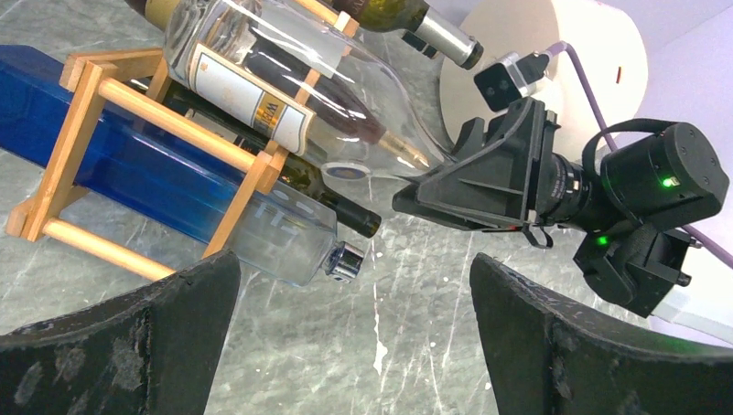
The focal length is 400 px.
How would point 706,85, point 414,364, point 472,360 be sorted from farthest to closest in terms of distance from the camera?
point 706,85 → point 472,360 → point 414,364

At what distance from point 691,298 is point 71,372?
0.408 m

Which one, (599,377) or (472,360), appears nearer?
(599,377)

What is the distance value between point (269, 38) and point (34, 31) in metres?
0.380

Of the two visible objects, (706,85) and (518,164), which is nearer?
(518,164)

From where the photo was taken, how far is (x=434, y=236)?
0.590 metres

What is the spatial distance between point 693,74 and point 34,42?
108.3cm

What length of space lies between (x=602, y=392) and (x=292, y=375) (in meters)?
0.429

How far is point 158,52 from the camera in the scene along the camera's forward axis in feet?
1.023

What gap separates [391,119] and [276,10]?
0.098 metres

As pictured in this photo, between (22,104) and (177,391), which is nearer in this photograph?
(177,391)

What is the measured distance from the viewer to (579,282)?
2.312 feet

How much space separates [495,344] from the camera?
0.119m

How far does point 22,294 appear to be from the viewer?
363mm

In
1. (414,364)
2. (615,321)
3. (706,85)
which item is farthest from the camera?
(706,85)

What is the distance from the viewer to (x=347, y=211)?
437 millimetres

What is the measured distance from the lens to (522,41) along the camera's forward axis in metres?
0.499

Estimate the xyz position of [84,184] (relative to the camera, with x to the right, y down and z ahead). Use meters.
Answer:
(-0.205, -0.017, 0.287)

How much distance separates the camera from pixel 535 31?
1.579ft

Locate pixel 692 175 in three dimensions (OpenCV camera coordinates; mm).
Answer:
(225, -22, 268)

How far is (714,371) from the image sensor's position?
4.7cm

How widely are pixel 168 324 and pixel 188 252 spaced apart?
37.3 centimetres

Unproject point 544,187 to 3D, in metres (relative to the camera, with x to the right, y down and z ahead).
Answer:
(0.134, -0.015, 0.296)
